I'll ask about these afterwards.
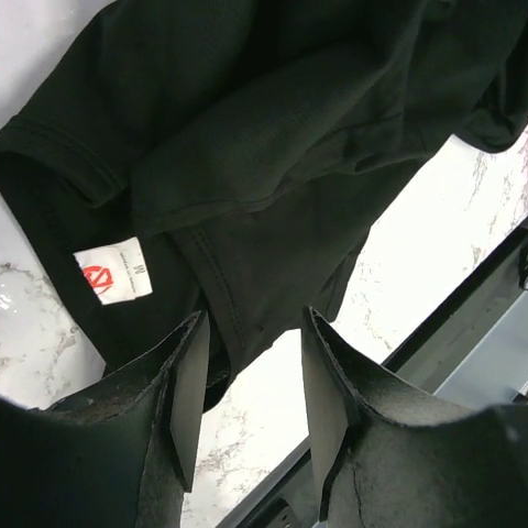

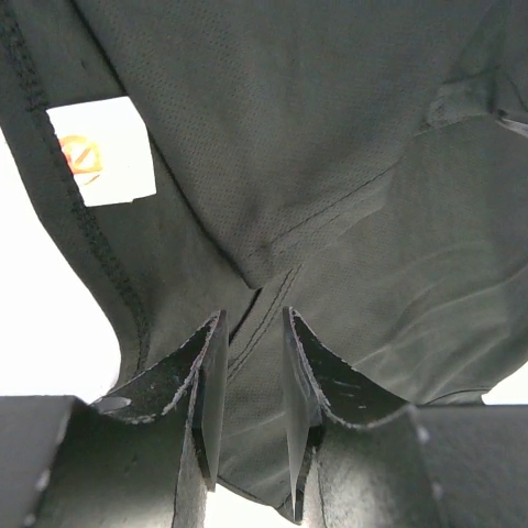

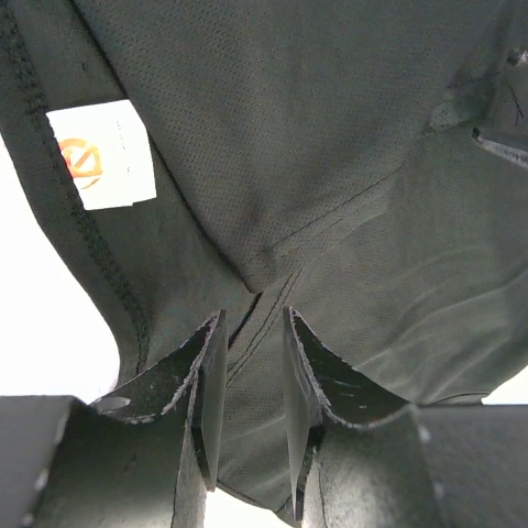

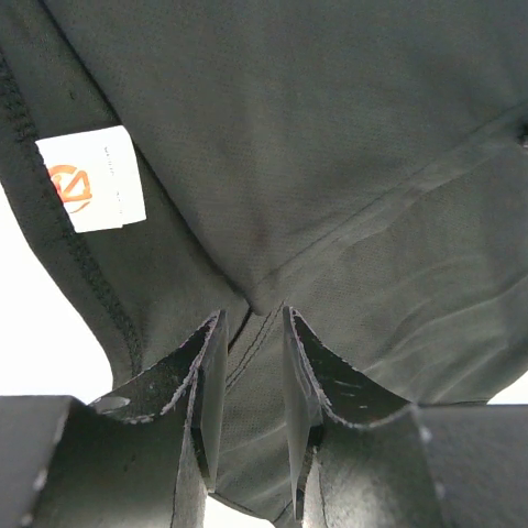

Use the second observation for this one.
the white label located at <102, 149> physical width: 25 millimeters
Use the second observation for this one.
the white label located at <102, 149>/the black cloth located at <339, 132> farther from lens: The black cloth
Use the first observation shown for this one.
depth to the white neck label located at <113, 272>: 184 millimeters
